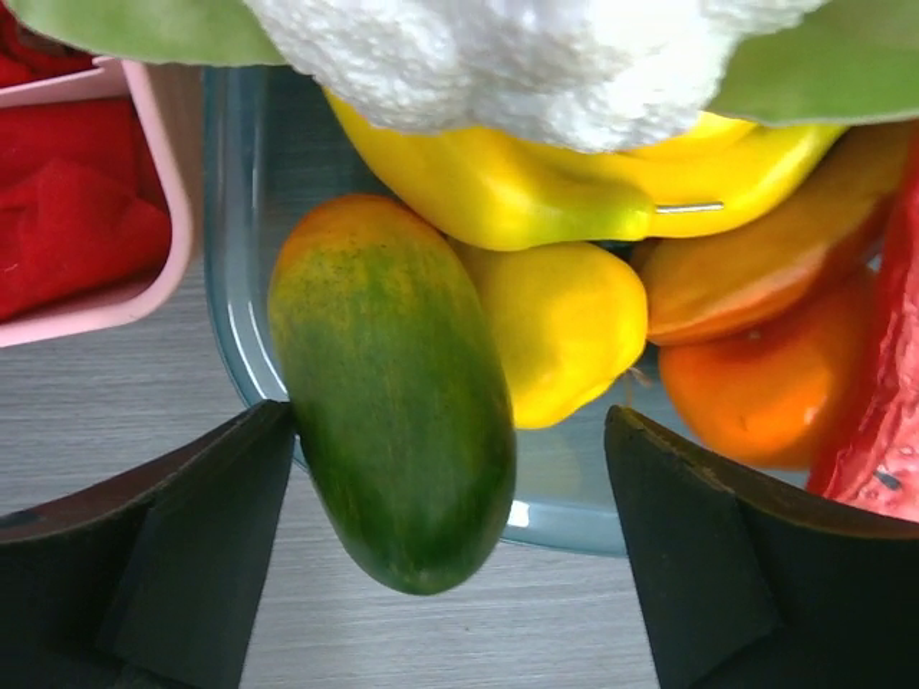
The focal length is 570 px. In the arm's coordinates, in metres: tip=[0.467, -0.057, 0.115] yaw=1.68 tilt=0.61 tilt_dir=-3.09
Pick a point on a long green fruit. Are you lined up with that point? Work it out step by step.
Long green fruit: pixel (394, 416)
Where the gripper would land if it went straight down: (448, 416)
Offset right in the image ≈ -0.012 m
Offset up in the image ≈ 0.010 m
Image right, in the arm's axes = (cos(yaw), sin(yaw)) = (cos(1.68), sin(1.68)) = (-0.109, 0.994)
Image up, in the arm's axes = (-sin(yaw), cos(yaw)) = (-0.994, -0.109)
Move = offset right × image right + offset up × image up = -0.012 × (-0.109, 0.994) + 0.010 × (-0.994, -0.109) = (-0.009, -0.013) m
Goal = tip + move = (0.467, -0.057) + (-0.009, -0.013) = (0.458, -0.070) m
Distance to move = √((-0.009)² + (-0.013)²) = 0.016 m
Lined up (within 0.02 m)? 0.016 < 0.02, so yes
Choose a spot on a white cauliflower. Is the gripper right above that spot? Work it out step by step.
White cauliflower: pixel (532, 58)
Where the gripper would land if it went straight down: (448, 416)
Offset right in the image ≈ 0.010 m
Offset up in the image ≈ 0.075 m
Image right, in the arm's axes = (cos(yaw), sin(yaw)) = (cos(1.68), sin(1.68)) = (-0.109, 0.994)
Image up, in the arm's axes = (-sin(yaw), cos(yaw)) = (-0.994, -0.109)
Move = offset right × image right + offset up × image up = 0.010 × (-0.109, 0.994) + 0.075 × (-0.994, -0.109) = (-0.076, 0.002) m
Goal = tip + move = (0.467, -0.057) + (-0.076, 0.002) = (0.391, -0.055) m
Distance to move = √((-0.076)² + 0.002²) = 0.076 m
Lined up (within 0.02 m)? 0.076 ≥ 0.02, so no
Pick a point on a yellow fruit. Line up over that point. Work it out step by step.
Yellow fruit: pixel (560, 330)
Where the gripper would land if it went straight down: (448, 416)
Offset right in the image ≈ 0.035 m
Offset up in the image ≈ 0.016 m
Image right, in the arm's axes = (cos(yaw), sin(yaw)) = (cos(1.68), sin(1.68)) = (-0.109, 0.994)
Image up, in the arm's axes = (-sin(yaw), cos(yaw)) = (-0.994, -0.109)
Move = offset right × image right + offset up × image up = 0.035 × (-0.109, 0.994) + 0.016 × (-0.994, -0.109) = (-0.020, 0.033) m
Goal = tip + move = (0.467, -0.057) + (-0.020, 0.033) = (0.447, -0.024) m
Distance to move = √((-0.020)² + 0.033²) = 0.039 m
Already lined up (within 0.02 m)? 0.039 ≥ 0.02, so no
